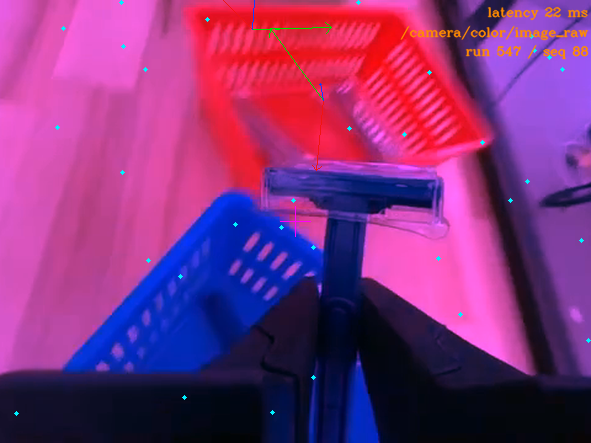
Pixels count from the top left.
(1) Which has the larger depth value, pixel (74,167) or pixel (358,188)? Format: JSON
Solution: {"value": "pixel (74,167)"}
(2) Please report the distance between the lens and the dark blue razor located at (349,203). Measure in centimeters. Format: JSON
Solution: {"value_cm": 8.9}
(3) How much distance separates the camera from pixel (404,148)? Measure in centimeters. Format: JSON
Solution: {"value_cm": 27.1}
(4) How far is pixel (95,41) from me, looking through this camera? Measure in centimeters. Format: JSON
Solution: {"value_cm": 23.7}
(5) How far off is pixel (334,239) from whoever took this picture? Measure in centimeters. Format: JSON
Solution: {"value_cm": 9.2}
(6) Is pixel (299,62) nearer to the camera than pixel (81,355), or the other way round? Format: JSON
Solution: {"value": "pixel (81,355)"}
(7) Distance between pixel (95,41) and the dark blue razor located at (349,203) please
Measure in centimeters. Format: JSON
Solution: {"value_cm": 22.1}
